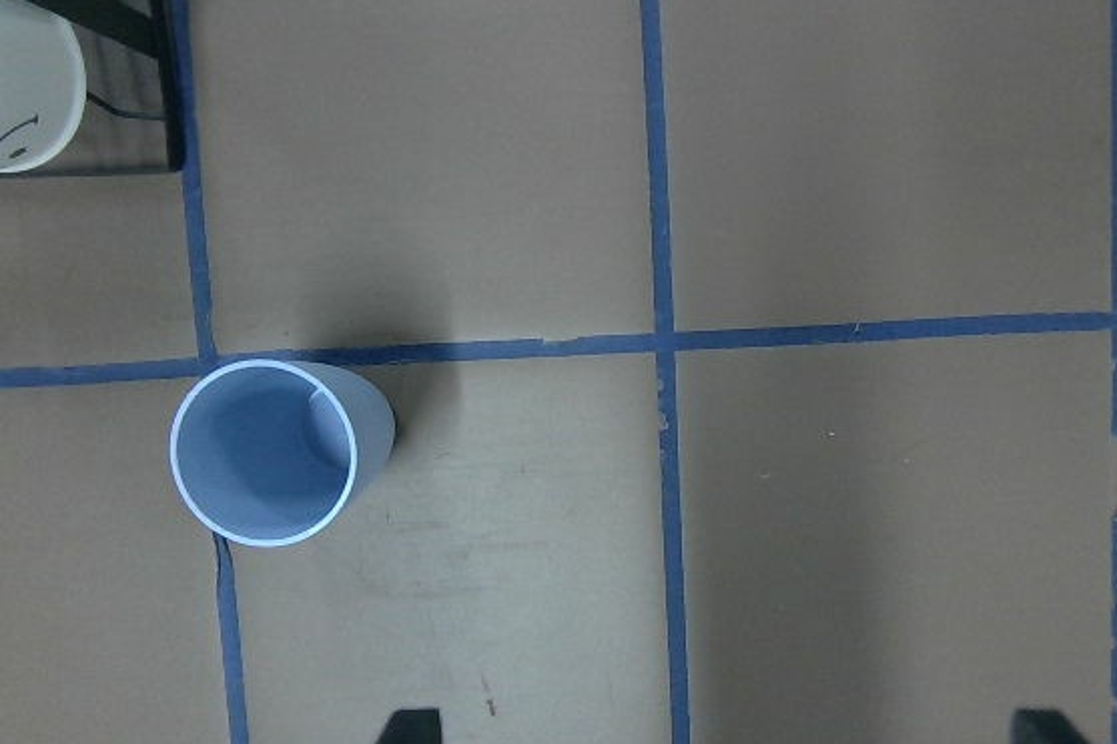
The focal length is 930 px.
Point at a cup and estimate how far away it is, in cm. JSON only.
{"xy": [277, 444], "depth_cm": 47.4}
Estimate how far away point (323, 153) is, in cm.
48.2
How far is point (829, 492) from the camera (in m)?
0.50
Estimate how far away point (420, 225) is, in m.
0.48
